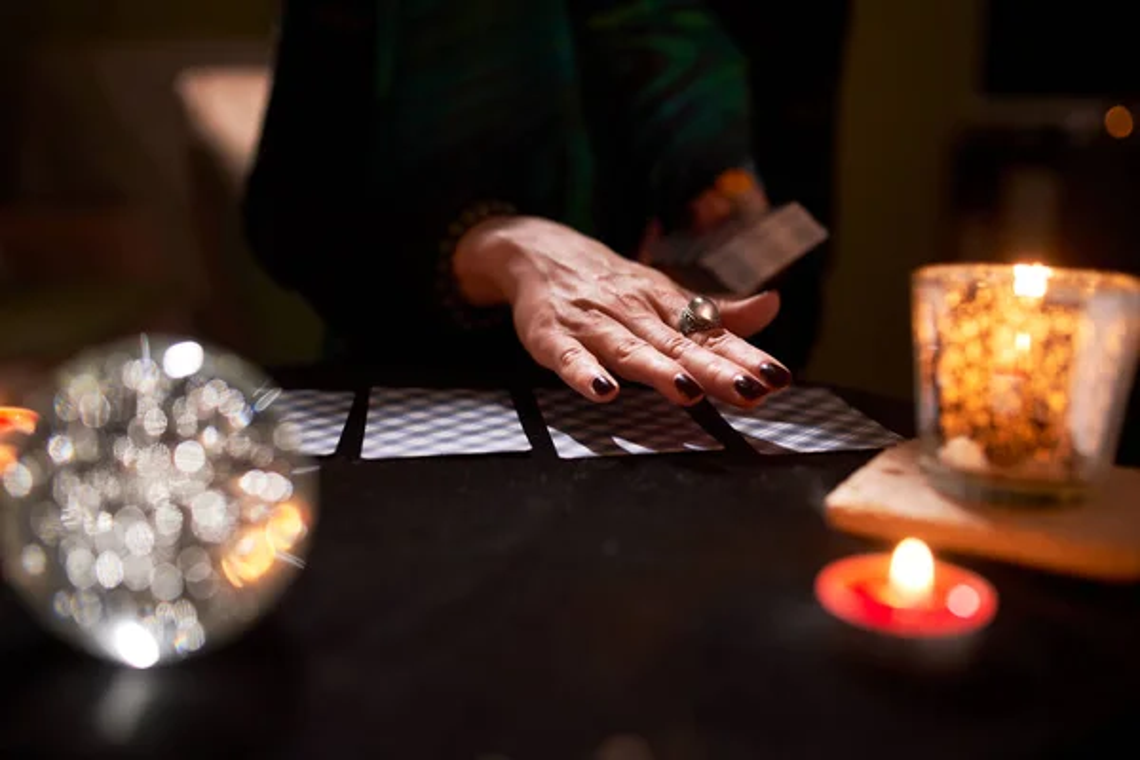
Query: How long would the red tealight candle seen at column 907, row 593 be if I held it up to a ruler? Tell me briefly.
Result: Around 4.4 cm long.
